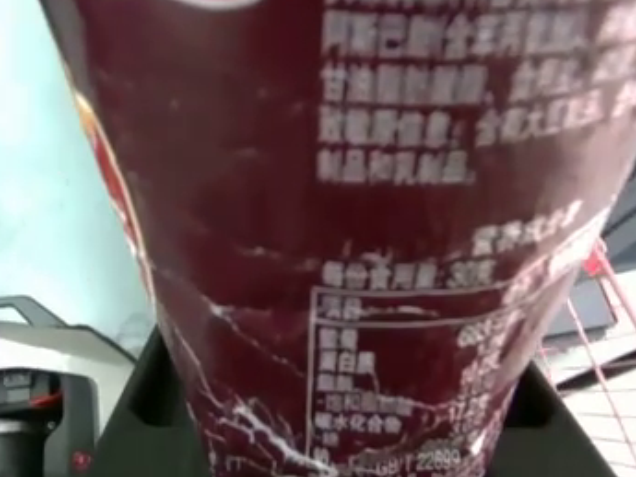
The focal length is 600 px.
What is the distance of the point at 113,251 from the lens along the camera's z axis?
125.6 cm

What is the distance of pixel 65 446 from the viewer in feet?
2.98

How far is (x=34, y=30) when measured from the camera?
147.9 cm

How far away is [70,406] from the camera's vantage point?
93.4 centimetres

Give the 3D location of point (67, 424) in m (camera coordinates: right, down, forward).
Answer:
(-0.399, 0.297, 0.923)

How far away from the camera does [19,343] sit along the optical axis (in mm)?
930

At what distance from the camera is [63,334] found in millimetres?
973

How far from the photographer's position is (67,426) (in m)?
0.92

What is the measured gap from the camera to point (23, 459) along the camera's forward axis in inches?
35.20

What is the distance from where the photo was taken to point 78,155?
1.34m
